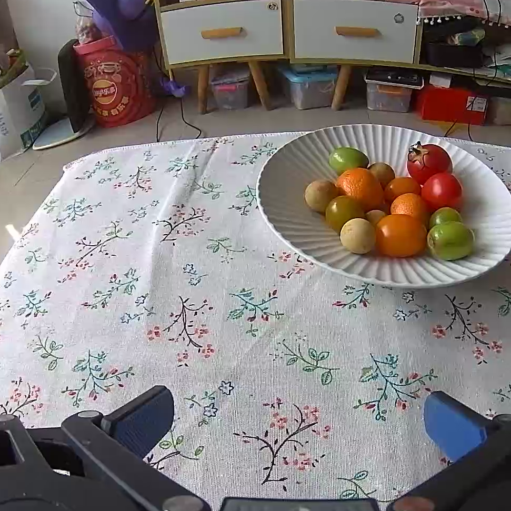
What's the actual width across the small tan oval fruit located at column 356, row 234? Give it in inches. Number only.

0.9

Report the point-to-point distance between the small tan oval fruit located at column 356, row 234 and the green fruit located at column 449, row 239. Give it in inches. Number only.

2.5

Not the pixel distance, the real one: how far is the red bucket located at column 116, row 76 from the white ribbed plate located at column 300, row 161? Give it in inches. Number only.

44.4

